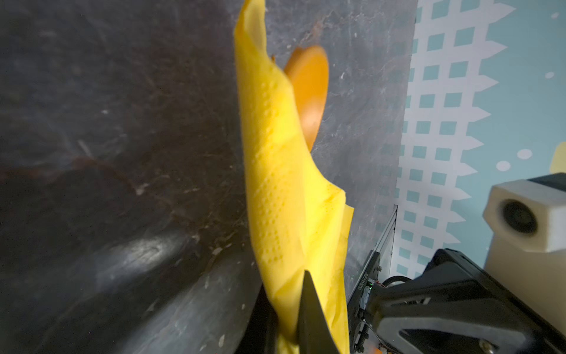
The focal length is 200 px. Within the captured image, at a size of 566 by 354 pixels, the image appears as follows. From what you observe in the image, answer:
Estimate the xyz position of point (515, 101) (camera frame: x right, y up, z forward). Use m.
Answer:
(0.465, 0.132, 0.401)

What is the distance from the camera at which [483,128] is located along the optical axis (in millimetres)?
438

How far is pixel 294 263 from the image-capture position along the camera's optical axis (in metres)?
0.070

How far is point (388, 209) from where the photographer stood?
1.596ft

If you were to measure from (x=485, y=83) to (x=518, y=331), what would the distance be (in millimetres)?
498

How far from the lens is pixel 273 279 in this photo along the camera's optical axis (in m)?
0.068

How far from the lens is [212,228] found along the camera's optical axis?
3.96 inches

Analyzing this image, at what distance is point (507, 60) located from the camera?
0.395 metres

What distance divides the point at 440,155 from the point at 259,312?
23.23 inches

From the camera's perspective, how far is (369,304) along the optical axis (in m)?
0.143

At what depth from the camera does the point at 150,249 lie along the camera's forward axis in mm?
79

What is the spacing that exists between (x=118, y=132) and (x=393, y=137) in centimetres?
45.0

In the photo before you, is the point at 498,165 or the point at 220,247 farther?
the point at 498,165

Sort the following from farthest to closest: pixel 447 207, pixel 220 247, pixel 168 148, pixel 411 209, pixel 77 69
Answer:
1. pixel 411 209
2. pixel 447 207
3. pixel 220 247
4. pixel 168 148
5. pixel 77 69

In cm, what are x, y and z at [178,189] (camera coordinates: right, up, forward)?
(-4.6, -0.7, 8.4)

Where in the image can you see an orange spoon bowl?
(309, 91)

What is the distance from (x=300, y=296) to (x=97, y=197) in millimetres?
76

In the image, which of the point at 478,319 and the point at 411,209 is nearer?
the point at 478,319
